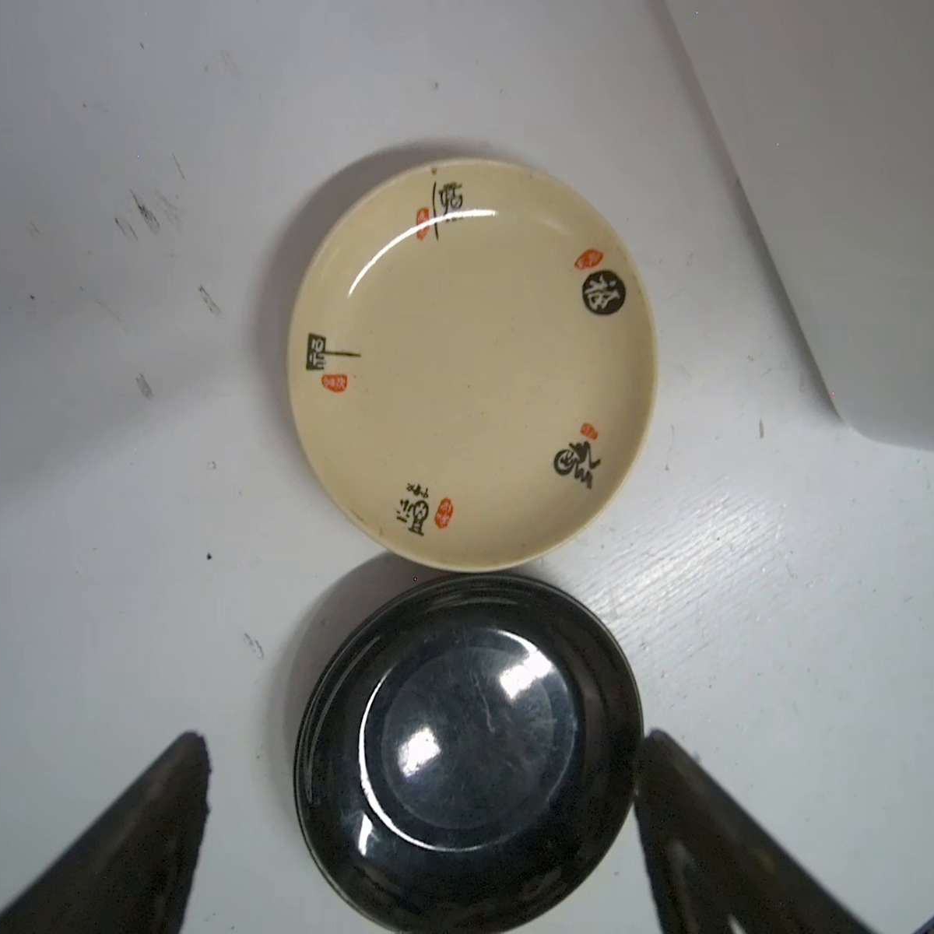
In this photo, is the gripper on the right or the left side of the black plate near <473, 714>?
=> Left
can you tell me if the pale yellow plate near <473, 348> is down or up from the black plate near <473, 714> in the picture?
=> Up
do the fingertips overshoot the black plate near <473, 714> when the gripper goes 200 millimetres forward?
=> Yep
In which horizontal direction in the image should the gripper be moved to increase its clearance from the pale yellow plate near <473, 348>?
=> Left
